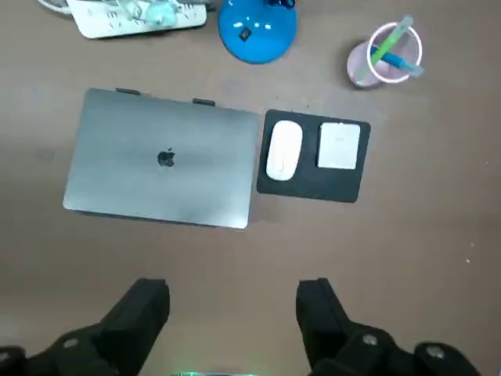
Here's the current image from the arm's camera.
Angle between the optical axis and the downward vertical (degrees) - 12 deg
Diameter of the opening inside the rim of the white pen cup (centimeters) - 8.3 centimeters
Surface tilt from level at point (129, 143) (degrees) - 18 deg
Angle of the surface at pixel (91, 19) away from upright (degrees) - 59 deg
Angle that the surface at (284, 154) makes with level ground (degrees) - 2 deg
